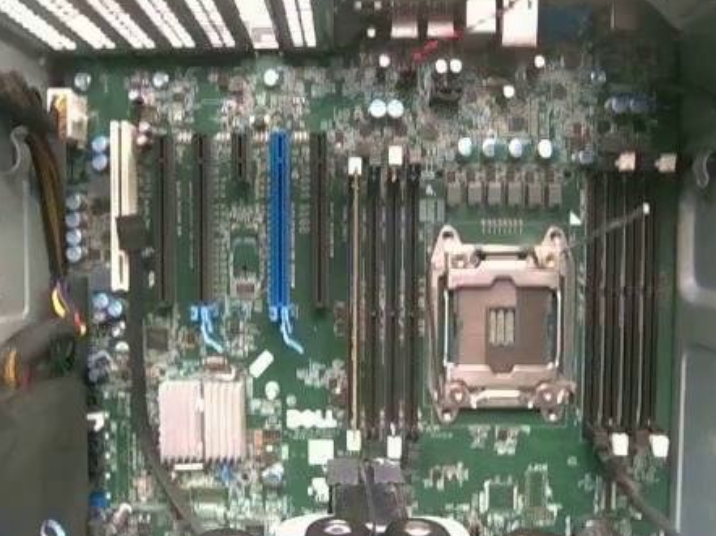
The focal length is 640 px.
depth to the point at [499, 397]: 336 mm
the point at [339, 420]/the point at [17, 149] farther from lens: the point at [339, 420]
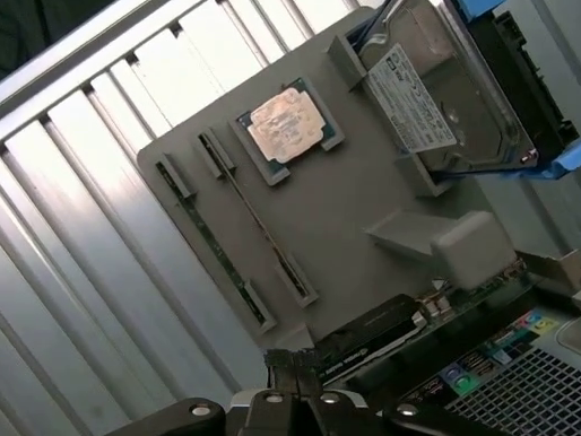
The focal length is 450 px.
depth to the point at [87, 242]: 336 mm
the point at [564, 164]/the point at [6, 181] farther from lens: the point at [6, 181]
